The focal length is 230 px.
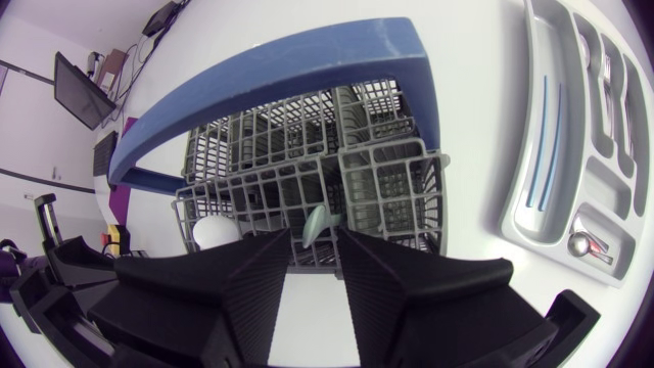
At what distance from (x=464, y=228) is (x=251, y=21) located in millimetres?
521

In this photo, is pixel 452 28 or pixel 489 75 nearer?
pixel 489 75

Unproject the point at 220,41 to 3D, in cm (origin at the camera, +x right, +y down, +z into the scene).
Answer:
(-22.4, -30.1, 43.9)

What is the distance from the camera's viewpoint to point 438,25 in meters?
0.246

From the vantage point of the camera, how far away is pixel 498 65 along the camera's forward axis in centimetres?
20.6

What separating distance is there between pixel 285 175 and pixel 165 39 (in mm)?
915

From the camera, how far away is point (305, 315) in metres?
0.257

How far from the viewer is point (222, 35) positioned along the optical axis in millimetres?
443

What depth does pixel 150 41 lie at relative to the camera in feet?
2.431

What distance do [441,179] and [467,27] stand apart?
27.7cm

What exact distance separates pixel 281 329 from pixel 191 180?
9.15 inches

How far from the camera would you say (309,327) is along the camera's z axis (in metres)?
0.252

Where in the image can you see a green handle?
(316,227)

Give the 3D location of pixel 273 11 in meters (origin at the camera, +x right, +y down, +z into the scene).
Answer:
(-0.090, -0.326, 0.385)

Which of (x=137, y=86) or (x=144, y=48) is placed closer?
(x=137, y=86)

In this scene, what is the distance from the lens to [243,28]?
0.412 meters

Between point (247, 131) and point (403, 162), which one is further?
point (247, 131)

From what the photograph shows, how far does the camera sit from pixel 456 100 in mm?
227
